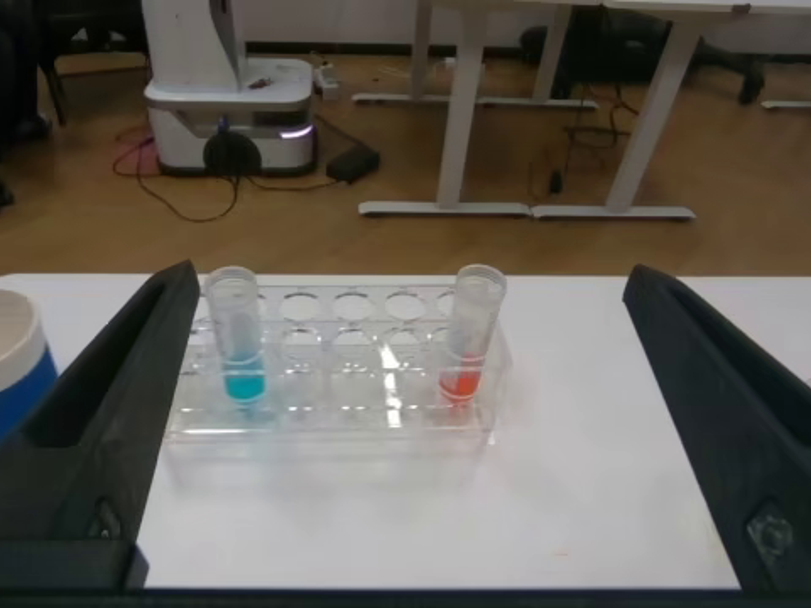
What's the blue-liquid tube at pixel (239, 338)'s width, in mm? About 26 mm, judging by the image.
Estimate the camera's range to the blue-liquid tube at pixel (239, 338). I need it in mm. About 332 mm.
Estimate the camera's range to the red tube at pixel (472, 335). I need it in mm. It's roughly 338 mm from the lens.
